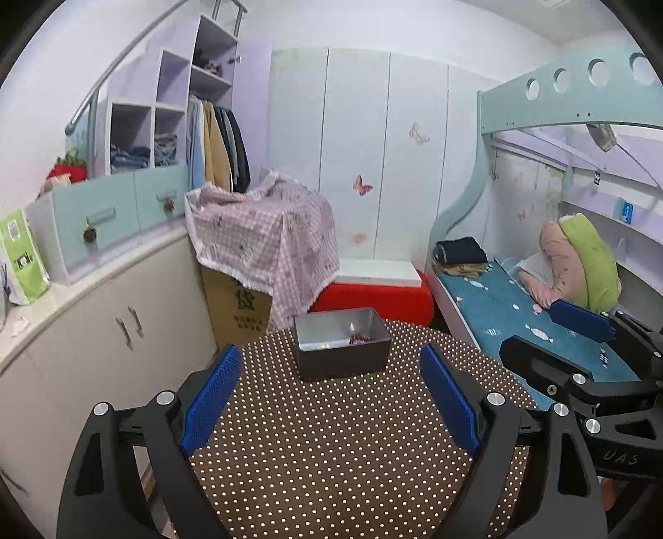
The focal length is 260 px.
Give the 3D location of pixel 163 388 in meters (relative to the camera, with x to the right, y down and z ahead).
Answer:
(-0.689, 0.448, 0.810)

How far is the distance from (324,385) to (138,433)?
34.2cm

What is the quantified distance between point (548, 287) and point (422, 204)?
0.967 metres

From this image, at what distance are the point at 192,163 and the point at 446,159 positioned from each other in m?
1.488

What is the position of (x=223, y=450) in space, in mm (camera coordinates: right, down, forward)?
(-139, 218, 250)

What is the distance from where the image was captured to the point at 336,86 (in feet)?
4.222

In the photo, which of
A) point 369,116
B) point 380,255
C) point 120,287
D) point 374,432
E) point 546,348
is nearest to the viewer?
point 374,432

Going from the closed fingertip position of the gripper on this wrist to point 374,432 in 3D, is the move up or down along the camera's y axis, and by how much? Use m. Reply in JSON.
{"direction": "down", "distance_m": 0.170}

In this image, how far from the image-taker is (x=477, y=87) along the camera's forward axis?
1158mm

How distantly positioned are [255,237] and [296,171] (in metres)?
0.795

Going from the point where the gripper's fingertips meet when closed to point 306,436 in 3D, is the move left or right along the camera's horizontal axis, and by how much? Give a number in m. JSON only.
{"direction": "left", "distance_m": 0.034}

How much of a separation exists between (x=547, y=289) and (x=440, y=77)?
1.462 m

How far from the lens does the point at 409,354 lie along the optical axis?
0.438 meters

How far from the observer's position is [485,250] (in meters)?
1.638

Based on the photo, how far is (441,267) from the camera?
1480 millimetres

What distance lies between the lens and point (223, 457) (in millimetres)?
241

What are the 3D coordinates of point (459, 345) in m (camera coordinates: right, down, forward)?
(0.251, 0.133, 0.453)

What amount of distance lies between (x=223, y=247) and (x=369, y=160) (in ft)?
3.406

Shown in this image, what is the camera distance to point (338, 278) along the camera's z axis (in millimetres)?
1505

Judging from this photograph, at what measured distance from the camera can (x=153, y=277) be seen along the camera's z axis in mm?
772

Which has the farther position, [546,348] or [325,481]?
[546,348]

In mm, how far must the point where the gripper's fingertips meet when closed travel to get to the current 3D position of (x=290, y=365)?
310

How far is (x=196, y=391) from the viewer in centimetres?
7.7

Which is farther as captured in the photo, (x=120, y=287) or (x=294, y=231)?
(x=294, y=231)

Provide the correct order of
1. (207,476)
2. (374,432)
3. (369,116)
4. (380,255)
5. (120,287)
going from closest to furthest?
(207,476)
(374,432)
(120,287)
(369,116)
(380,255)

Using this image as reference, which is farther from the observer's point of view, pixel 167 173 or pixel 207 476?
pixel 167 173

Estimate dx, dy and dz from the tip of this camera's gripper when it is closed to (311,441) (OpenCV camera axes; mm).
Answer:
(-27, 173, 148)
